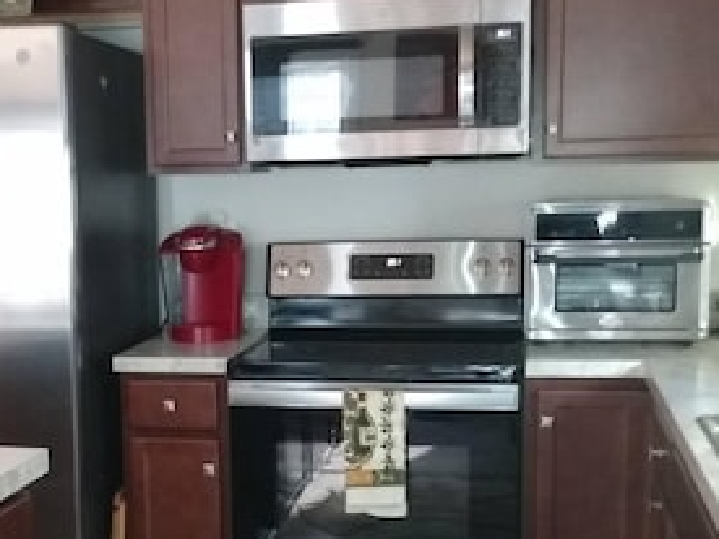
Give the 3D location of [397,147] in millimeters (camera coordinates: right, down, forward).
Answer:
(94, -314, 3453)

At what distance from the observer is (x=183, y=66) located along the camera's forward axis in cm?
358

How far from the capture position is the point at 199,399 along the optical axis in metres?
3.39

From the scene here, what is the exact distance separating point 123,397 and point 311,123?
2.89 feet

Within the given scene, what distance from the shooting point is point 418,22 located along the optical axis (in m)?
3.44

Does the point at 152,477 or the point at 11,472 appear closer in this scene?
the point at 11,472

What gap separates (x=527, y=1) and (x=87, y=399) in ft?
5.01

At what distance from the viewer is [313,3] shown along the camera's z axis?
3.47m

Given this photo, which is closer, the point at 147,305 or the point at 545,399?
the point at 545,399

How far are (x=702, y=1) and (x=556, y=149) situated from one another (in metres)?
0.50

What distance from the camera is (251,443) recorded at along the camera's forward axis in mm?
3323

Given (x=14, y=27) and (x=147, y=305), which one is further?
(x=147, y=305)

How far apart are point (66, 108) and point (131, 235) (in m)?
0.58

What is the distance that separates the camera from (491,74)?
3.43 meters

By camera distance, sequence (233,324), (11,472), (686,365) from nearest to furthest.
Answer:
(11,472) < (686,365) < (233,324)

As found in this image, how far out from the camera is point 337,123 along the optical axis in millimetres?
3477

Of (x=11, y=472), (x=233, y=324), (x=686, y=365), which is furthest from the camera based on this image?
(x=233, y=324)

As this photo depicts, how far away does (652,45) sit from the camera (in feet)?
11.3

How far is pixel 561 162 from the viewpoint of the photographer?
12.1 feet

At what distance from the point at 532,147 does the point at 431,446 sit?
0.87m

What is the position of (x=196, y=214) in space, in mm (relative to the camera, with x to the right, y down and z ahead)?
(-504, -168, 4010)

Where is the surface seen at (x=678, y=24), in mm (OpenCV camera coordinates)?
(794, -607, 3450)

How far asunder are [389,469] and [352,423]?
0.15 meters
